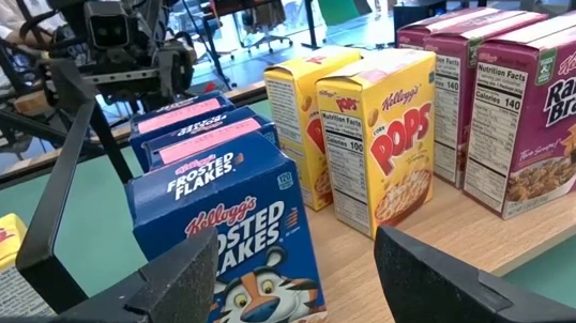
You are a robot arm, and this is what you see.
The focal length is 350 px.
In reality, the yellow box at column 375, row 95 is 0.079 metres wide.
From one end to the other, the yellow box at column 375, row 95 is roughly 0.123 metres.
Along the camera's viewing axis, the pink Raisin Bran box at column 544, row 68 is 0.194 metres out.
